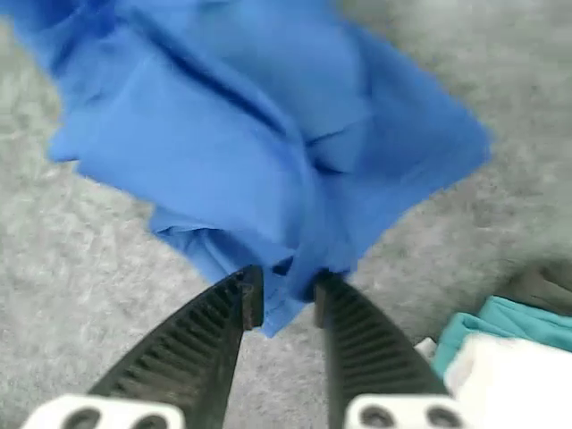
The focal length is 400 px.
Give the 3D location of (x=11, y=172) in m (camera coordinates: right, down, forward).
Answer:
(-0.138, -0.021, 0.197)

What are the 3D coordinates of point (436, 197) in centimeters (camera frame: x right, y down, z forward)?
(7.2, -0.9, 20.5)

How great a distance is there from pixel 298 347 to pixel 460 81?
0.167 metres

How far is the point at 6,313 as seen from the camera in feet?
0.748

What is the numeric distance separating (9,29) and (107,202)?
85 millimetres

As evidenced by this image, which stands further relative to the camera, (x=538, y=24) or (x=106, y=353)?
(x=106, y=353)

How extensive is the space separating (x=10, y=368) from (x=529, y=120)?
0.320 m

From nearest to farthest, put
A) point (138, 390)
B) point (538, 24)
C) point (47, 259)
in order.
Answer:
point (138, 390), point (538, 24), point (47, 259)

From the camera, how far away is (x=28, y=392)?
251 mm

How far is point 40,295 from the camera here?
224 mm

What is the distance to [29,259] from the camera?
0.705ft

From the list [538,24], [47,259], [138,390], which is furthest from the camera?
[47,259]

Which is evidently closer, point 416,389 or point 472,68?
point 416,389

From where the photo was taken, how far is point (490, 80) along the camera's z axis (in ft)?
0.610

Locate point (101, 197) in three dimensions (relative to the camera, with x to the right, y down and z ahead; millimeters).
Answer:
(-97, -8, 202)

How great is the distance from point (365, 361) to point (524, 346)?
5.14 inches

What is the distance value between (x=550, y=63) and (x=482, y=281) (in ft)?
0.375

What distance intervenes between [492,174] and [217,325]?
0.161 meters

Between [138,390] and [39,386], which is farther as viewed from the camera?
[39,386]

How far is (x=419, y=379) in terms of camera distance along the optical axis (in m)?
0.085

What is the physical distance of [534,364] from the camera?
181 millimetres

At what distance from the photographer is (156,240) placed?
0.211 meters

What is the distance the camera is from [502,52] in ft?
0.596
